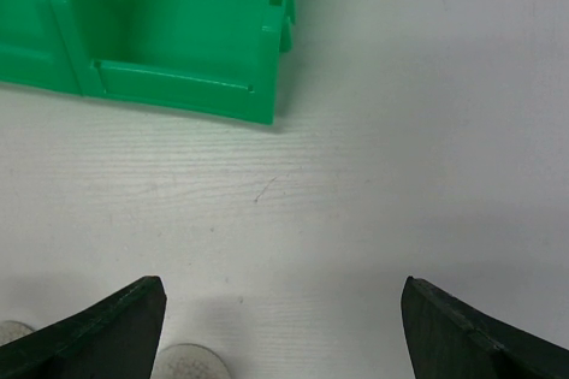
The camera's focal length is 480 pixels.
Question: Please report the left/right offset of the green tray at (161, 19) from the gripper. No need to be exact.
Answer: 8 cm left

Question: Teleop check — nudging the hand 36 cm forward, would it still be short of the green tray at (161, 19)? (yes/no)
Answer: No

